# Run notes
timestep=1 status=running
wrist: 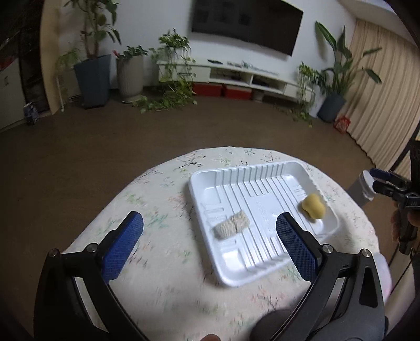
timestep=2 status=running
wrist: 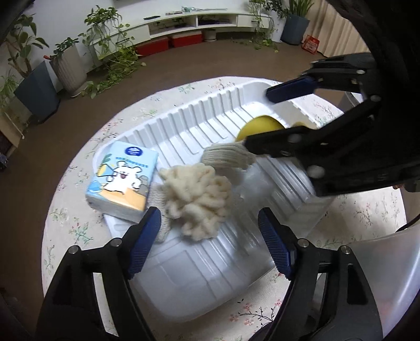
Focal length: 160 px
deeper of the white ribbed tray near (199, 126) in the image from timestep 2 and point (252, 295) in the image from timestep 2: white ribbed tray near (199, 126) in the image from timestep 2
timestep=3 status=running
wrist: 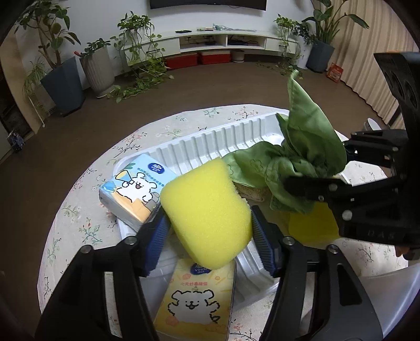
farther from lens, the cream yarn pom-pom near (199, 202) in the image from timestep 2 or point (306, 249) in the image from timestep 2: cream yarn pom-pom near (199, 202) in the image from timestep 2
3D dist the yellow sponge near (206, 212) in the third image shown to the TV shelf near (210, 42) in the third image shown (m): 2.0
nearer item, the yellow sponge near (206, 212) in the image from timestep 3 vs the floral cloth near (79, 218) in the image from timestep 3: yellow sponge
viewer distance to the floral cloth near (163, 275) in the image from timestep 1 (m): 0.2
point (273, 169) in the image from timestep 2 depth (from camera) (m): 0.2
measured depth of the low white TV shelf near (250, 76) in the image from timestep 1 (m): 1.6
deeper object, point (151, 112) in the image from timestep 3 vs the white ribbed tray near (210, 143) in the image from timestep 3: point (151, 112) in the image from timestep 3
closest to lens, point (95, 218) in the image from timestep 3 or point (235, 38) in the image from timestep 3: point (95, 218) in the image from timestep 3
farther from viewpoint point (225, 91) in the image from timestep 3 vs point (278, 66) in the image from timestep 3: point (278, 66) in the image from timestep 3
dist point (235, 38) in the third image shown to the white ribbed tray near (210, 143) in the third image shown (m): 1.9
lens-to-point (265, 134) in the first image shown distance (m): 1.4
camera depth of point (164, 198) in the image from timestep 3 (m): 0.1
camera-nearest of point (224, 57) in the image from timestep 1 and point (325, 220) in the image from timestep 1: point (325, 220) in the image from timestep 1
